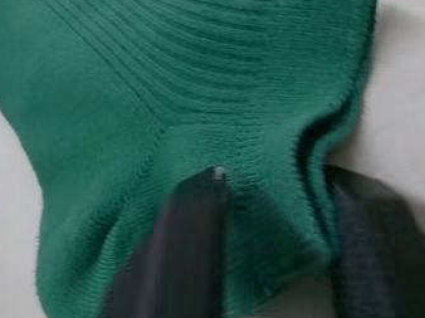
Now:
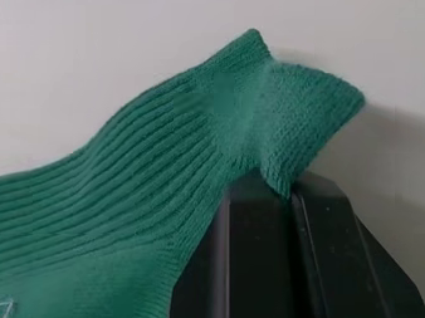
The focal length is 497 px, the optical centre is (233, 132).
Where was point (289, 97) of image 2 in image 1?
moved
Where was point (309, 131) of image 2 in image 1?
moved
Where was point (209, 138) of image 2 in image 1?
moved
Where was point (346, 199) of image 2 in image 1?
on the gripper
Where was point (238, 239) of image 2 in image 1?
on the gripper
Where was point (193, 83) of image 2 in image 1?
moved
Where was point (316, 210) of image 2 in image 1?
on the gripper
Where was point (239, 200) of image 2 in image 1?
on the gripper
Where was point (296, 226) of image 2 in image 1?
on the gripper
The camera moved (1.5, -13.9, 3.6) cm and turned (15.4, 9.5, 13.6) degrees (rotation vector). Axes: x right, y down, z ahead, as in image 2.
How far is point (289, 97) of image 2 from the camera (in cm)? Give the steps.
In image 1: it moved, so can't triangulate
Depth by eye ~ 9.4 cm
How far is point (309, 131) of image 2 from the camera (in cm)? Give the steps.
In image 1: it moved, so can't triangulate
Depth by eye ~ 8.5 cm
